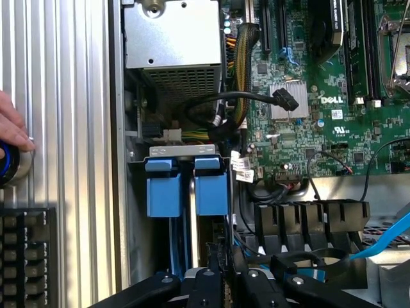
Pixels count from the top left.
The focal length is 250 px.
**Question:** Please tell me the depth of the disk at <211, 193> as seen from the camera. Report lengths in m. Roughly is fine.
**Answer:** Roughly 0.17 m

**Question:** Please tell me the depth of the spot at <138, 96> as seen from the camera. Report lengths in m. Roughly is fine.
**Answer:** Roughly 0.19 m

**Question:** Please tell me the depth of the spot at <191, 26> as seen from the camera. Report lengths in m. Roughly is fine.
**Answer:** Roughly 0.16 m

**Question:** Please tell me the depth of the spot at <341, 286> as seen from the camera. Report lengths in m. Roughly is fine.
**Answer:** Roughly 0.22 m

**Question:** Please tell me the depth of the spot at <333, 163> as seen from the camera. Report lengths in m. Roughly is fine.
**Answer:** Roughly 0.30 m

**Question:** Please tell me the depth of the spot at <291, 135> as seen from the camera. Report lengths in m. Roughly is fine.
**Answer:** Roughly 0.31 m

